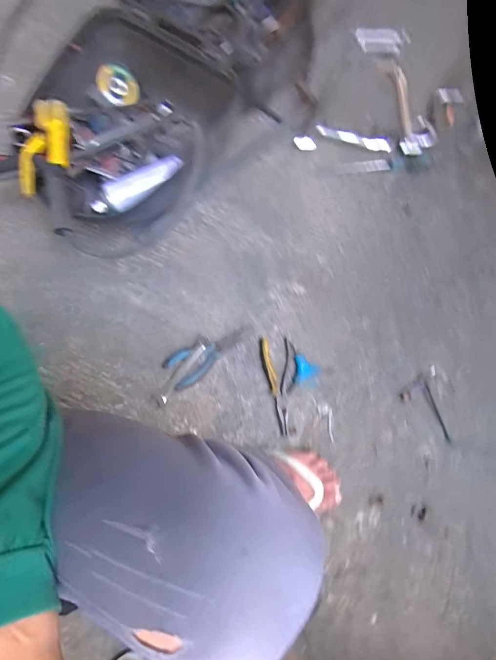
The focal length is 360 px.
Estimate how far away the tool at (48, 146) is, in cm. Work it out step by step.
Opposite edges: (35, 101), (33, 196)
True size across the line of sight ≈ 17.2 cm
Size in pixels = sqrt((35 - 33)^2 + (196 - 101)^2) = 95 px
Depth = focal length * true size / size in pixels = 360 * 17.2 / 95 = 65.2 cm
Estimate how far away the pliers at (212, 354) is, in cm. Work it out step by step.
Opposite edges: (167, 369), (250, 325)
True size across the line of sight ≈ 19.1 cm
Size in pixels = sqrt((250 - 167)^2 + (369 - 325)^2) = 94 px
Depth = focal length * true size / size in pixels = 360 * 19.1 / 94 = 73.1 cm
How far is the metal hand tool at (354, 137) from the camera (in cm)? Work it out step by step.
Opposite edges: (317, 132), (393, 147)
True size across the line of sight ≈ 16.8 cm
Size in pixels = sqrt((393 - 317)^2 + (147 - 132)^2) = 77 px
Depth = focal length * true size / size in pixels = 360 * 16.8 / 77 = 78.5 cm
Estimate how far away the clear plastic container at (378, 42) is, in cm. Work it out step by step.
Opposite edges: (355, 39), (410, 42)
True size across the line of sight ≈ 9.7 cm
Size in pixels = sqrt((410 - 355)^2 + (42 - 39)^2) = 55 px
Depth = focal length * true size / size in pixels = 360 * 9.7 / 55 = 63.5 cm
